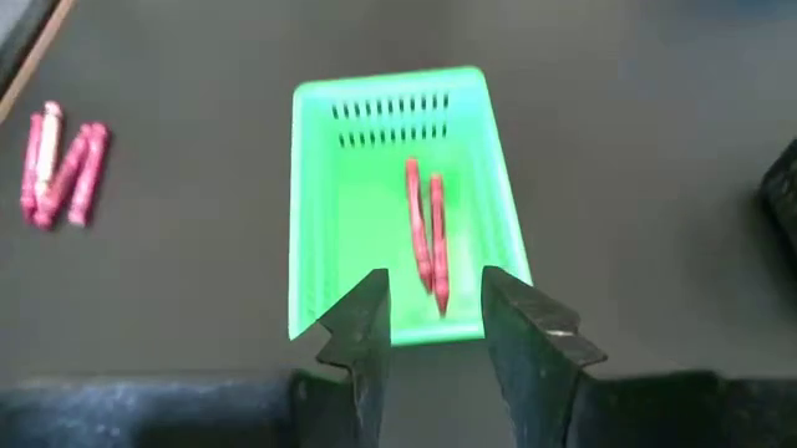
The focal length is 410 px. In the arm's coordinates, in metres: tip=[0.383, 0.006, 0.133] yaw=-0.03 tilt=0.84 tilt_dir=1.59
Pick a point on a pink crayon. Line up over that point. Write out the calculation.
Pink crayon: at (51, 200)
Going straight down, the gripper lands at: (431, 366)
Offset right in the picture: about -0.251 m
Offset up in the picture: about 0.106 m
Picture right, in the arm's axes = (cos(yaw), sin(yaw)) = (cos(-0.03), sin(-0.03)) = (1.000, -0.030)
Picture up, in the arm's axes = (-sin(yaw), cos(yaw)) = (0.030, 1.000)
Move = offset right * picture right + offset up * picture up = -0.251 * (1.000, -0.030) + 0.106 * (0.030, 1.000) = (-0.248, 0.114) m
New position = tip + move = (0.383, 0.006) + (-0.248, 0.114) = (0.135, 0.120) m
Length of the move = sqrt((-0.248)^2 + 0.114^2) = 0.273 m
Lined up before the move (within 0.02 m)? 0.273 >= 0.02, so no
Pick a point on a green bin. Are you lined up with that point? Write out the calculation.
Green bin: at (375, 120)
Going straight down, the gripper lands at: (431, 366)
Offset right in the picture: about -0.030 m
Offset up in the picture: about 0.142 m
Picture right, in the arm's axes = (cos(yaw), sin(yaw)) = (cos(-0.03), sin(-0.03)) = (1.000, -0.030)
Picture up, in the arm's axes = (-sin(yaw), cos(yaw)) = (0.030, 1.000)
Move = offset right * picture right + offset up * picture up = -0.030 * (1.000, -0.030) + 0.142 * (0.030, 1.000) = (-0.026, 0.143) m
New position = tip + move = (0.383, 0.006) + (-0.026, 0.143) = (0.357, 0.149) m
Length of the move = sqrt((-0.026)^2 + 0.143^2) = 0.145 m
Lined up (within 0.02 m)? 0.145 >= 0.02, so no
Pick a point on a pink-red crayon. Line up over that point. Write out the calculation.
Pink-red crayon: at (97, 137)
Going straight down, the gripper lands at: (431, 366)
Offset right in the picture: about -0.237 m
Offset up in the picture: about 0.158 m
Picture right, in the arm's axes = (cos(yaw), sin(yaw)) = (cos(-0.03), sin(-0.03)) = (1.000, -0.030)
Picture up, in the arm's axes = (-sin(yaw), cos(yaw)) = (0.030, 1.000)
Move = offset right * picture right + offset up * picture up = -0.237 * (1.000, -0.030) + 0.158 * (0.030, 1.000) = (-0.232, 0.165) m
New position = tip + move = (0.383, 0.006) + (-0.232, 0.165) = (0.151, 0.171) m
Length of the move = sqrt((-0.232)^2 + 0.165^2) = 0.285 m
Lined up before the move (within 0.02 m)? 0.285 >= 0.02, so no
